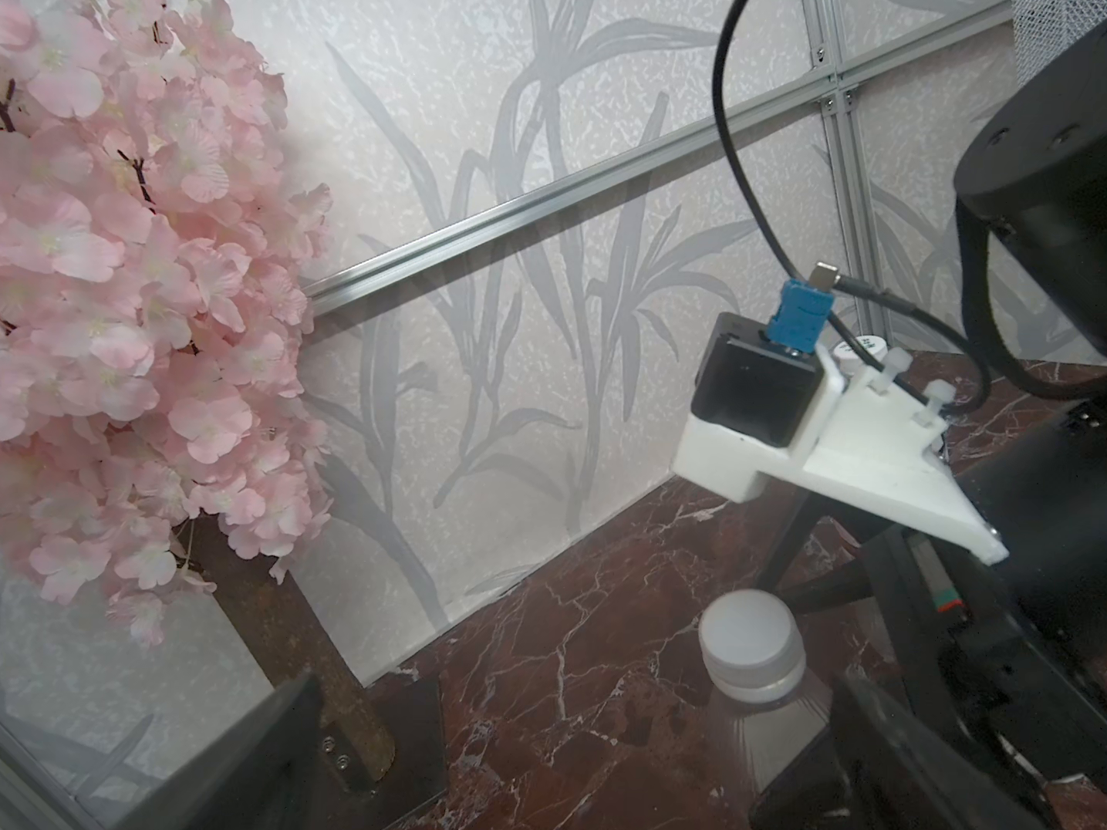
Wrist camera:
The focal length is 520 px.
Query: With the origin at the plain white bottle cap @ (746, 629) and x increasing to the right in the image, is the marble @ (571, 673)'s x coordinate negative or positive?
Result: negative
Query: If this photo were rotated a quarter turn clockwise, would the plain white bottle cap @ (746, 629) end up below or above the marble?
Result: below
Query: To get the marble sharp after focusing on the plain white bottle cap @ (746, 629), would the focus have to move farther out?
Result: yes
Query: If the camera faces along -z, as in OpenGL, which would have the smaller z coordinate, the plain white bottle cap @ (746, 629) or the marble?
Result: the marble
